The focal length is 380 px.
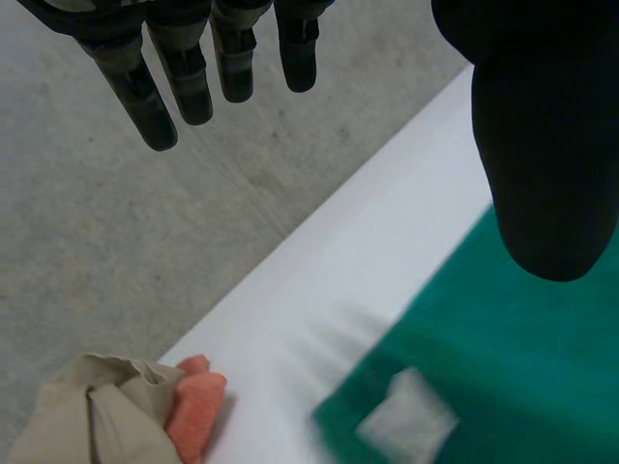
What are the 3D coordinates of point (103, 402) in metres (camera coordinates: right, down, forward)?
(-0.173, 0.140, 0.313)

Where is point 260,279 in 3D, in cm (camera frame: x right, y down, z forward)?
(-7.8, 6.9, 59.2)

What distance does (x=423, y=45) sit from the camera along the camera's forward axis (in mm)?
794

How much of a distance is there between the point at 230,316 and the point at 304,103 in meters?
0.400

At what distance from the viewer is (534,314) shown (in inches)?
8.65

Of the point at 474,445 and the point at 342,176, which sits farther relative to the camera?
the point at 342,176

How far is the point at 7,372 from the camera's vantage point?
0.531 meters

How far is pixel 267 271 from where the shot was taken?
1.972ft

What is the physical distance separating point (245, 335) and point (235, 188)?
0.285 meters

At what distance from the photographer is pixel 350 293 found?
36.8 cm

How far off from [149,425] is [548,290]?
296mm

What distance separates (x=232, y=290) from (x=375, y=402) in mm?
444

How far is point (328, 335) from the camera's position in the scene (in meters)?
0.333

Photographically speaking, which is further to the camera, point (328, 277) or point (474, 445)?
point (328, 277)

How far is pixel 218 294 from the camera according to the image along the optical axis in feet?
2.111

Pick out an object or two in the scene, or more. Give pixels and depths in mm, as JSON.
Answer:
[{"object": "orange cloth", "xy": [192, 406], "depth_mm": 312}, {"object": "small white label", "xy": [405, 420], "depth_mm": 218}]

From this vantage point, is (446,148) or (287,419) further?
(446,148)

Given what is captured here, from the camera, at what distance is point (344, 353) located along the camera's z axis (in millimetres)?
299
